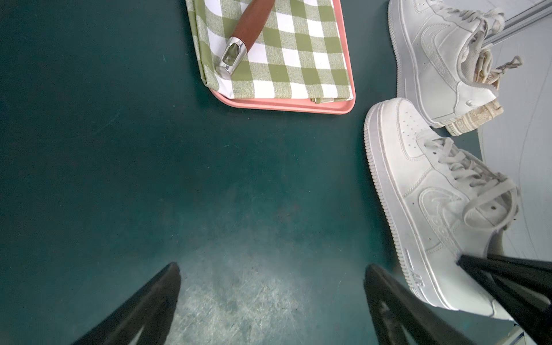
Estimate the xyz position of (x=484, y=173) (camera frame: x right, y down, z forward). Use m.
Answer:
(0.264, 0.006, 0.241)

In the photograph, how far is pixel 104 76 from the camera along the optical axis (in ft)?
0.535

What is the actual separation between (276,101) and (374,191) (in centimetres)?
19.6

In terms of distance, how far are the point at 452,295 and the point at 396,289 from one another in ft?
0.764

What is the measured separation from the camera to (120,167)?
159 mm

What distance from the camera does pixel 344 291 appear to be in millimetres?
243

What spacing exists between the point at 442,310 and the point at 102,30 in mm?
578

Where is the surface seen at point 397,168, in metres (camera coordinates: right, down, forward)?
(0.167, -0.001, 0.263)

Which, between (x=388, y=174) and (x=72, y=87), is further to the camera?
(x=388, y=174)

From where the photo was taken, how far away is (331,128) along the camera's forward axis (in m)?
0.272

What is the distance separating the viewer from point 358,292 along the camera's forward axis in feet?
0.826

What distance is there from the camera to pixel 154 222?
6.46 inches

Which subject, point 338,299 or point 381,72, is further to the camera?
point 381,72

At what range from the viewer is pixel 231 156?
202mm

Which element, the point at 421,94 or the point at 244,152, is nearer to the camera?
the point at 244,152

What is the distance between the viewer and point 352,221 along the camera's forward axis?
0.870 feet

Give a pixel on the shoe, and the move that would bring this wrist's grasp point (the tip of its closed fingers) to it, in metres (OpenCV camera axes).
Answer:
(418,185), offset (0.192, -0.030, 0.162)

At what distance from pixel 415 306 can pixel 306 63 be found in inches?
9.85
